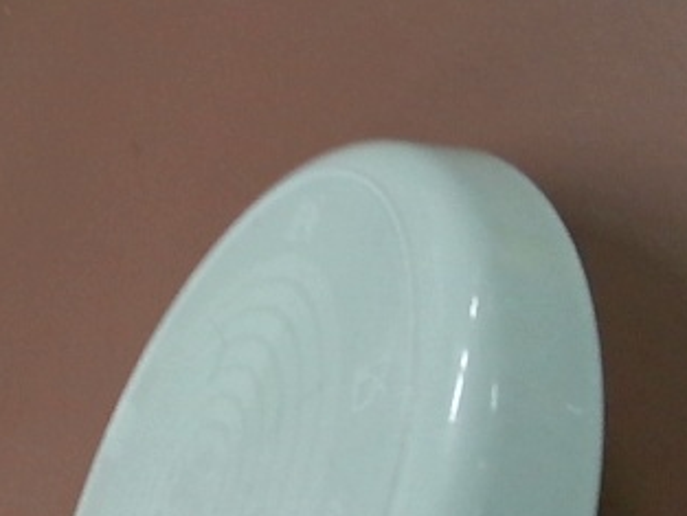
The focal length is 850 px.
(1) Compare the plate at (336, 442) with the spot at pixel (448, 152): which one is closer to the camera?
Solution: the plate at (336, 442)
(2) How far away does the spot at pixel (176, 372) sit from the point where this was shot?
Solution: about 6.9 inches
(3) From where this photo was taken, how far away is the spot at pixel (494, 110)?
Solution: about 9.6 inches
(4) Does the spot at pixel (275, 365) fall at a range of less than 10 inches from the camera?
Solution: yes
